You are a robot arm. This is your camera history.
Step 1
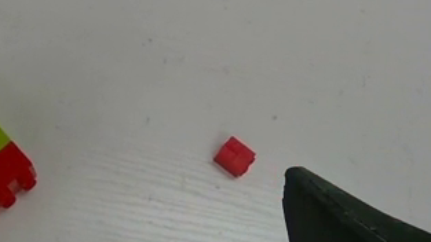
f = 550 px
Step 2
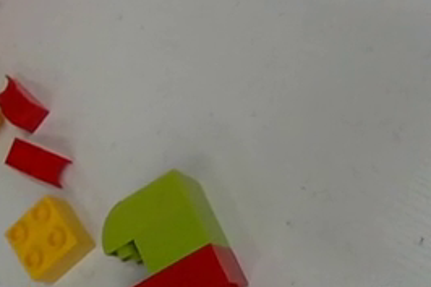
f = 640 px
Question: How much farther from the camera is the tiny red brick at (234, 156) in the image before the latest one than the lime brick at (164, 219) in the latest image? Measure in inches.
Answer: 2.3

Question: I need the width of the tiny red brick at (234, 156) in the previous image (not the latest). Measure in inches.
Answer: 0.9

